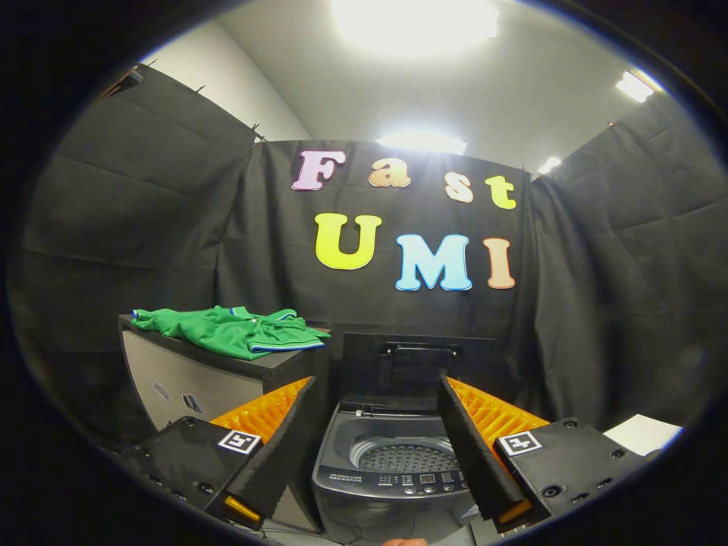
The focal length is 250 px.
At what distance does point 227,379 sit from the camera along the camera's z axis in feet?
0.891

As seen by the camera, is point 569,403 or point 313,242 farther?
point 313,242

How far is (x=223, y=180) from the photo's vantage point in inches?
42.83

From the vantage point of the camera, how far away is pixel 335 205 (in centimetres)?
124.0

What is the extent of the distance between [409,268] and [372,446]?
870 mm

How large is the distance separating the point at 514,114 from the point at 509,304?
217.7 centimetres

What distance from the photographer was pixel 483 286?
3.594 ft

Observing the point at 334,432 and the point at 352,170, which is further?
the point at 352,170

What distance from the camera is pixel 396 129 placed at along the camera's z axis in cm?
225.4

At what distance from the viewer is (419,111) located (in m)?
1.935

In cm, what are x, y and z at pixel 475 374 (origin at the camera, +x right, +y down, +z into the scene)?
(25.7, 27.2, 49.1)

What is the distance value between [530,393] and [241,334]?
49.24 inches

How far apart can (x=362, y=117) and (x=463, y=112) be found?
104.0 centimetres

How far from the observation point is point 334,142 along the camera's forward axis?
1.323m

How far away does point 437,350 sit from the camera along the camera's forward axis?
506 mm

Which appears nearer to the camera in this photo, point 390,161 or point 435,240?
point 435,240

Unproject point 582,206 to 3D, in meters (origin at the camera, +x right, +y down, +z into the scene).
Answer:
(1.032, -0.390, 0.800)

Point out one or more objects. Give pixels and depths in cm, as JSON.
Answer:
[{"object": "bench", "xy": [197, 374], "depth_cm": 27.6}, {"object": "washing machine", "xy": [390, 465], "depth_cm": 37.4}]
